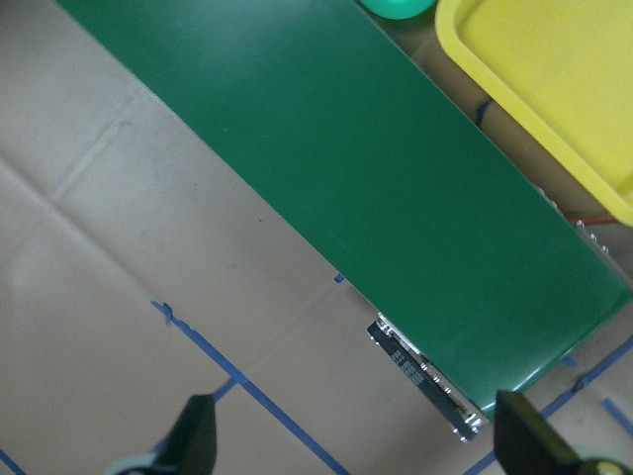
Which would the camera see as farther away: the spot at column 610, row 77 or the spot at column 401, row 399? the spot at column 401, row 399
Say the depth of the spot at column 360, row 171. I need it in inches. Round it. about 14 inches
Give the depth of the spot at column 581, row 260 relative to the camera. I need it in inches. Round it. about 14 inches
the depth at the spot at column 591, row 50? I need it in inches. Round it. about 15 inches
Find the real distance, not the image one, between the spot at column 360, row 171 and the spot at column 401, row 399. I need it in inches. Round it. about 10 inches
